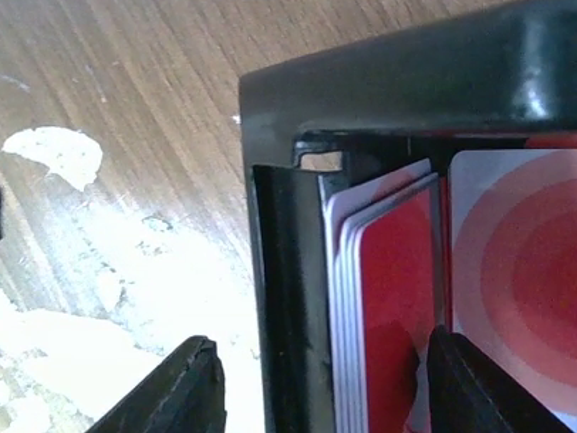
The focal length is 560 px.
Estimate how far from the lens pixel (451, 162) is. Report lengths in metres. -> Close to 0.105 metres.
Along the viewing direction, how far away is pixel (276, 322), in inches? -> 3.8 inches or so.
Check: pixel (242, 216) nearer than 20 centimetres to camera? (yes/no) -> yes
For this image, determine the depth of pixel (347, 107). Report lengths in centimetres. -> That's 6.1 centimetres.
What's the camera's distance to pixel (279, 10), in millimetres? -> It's 119 millimetres away.
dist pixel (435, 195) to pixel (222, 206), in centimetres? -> Close to 5.2 centimetres.
